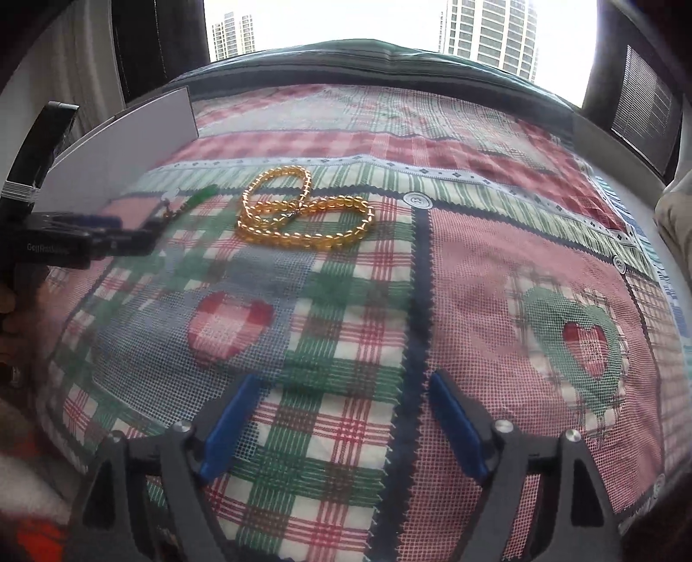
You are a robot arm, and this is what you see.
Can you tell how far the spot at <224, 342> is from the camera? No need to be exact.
123 mm, roughly.
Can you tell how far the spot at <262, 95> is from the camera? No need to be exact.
480 mm, roughly.
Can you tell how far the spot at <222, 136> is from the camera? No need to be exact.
315 mm, roughly.
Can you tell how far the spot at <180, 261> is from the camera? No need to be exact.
162 mm, roughly.
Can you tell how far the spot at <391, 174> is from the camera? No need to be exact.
214 mm, roughly.
